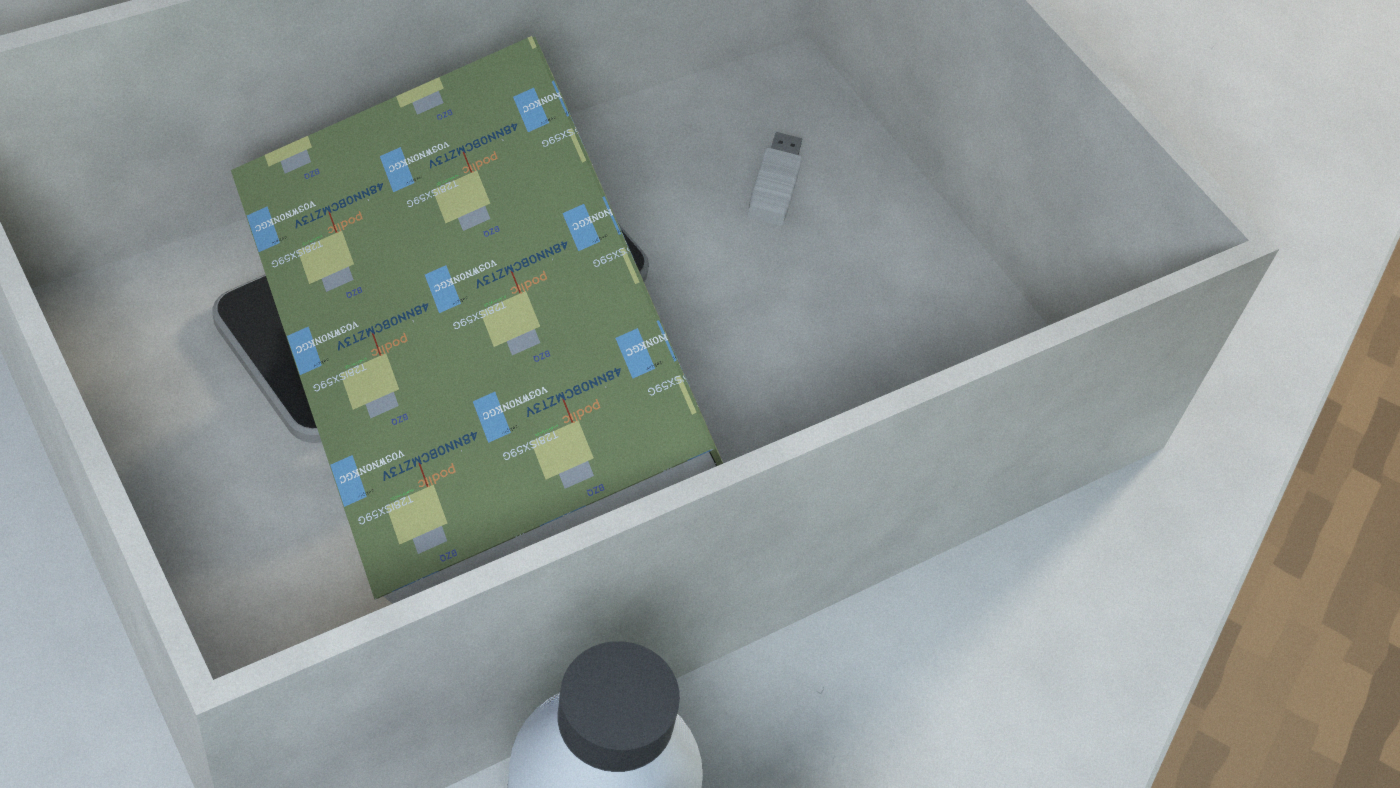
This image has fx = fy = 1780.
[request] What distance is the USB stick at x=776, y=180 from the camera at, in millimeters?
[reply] Somewhere near 744 millimeters.
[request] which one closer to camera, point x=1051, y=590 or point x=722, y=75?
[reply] Point x=1051, y=590.
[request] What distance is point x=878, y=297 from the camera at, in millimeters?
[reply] That's 724 millimeters.
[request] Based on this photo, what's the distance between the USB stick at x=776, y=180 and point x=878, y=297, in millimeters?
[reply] Somewhere around 68 millimeters.
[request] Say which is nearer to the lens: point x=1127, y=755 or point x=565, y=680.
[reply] That would be point x=565, y=680.
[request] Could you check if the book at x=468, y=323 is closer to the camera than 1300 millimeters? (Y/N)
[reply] Y
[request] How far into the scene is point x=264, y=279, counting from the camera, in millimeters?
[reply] Roughly 682 millimeters from the viewpoint.
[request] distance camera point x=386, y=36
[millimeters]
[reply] I'd say 673 millimeters.
